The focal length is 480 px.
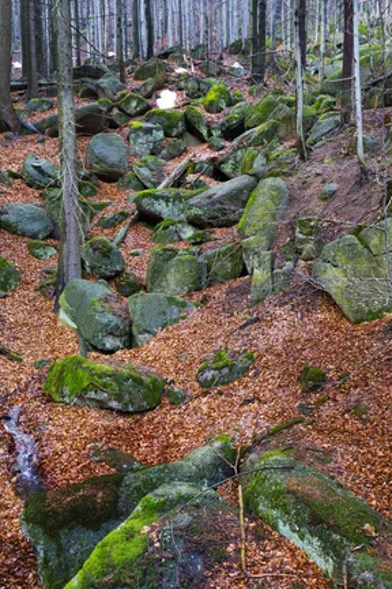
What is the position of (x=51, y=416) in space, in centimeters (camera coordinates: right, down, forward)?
(-222, 188, 747)

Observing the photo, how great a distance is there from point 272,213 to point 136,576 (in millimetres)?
8498

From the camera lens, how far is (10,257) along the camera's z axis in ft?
42.4

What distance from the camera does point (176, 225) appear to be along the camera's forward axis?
45.5 ft

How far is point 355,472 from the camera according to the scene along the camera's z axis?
16.0ft

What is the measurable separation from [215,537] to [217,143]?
16956 mm

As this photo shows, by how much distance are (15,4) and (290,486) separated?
54.7 meters

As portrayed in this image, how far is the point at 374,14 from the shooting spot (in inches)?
482

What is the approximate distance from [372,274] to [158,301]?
15.2ft

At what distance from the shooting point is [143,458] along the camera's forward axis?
6571 millimetres

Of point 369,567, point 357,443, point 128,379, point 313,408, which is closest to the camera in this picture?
point 369,567

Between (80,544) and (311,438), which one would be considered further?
(311,438)

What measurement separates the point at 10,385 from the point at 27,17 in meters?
19.1

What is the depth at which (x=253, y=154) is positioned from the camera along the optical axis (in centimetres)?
1446

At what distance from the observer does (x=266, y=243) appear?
34.1 feet

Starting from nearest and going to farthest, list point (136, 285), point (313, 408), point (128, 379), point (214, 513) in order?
point (214, 513) → point (313, 408) → point (128, 379) → point (136, 285)

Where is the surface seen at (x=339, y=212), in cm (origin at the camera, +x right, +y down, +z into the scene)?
(285, -162, 957)

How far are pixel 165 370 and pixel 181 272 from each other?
3339mm

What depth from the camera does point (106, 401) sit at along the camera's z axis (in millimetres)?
7614

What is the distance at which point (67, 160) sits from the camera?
11.3 meters

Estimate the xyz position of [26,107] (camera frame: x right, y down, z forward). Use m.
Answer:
(-7.46, -8.24, 22.15)

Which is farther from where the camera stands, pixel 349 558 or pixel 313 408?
pixel 313 408
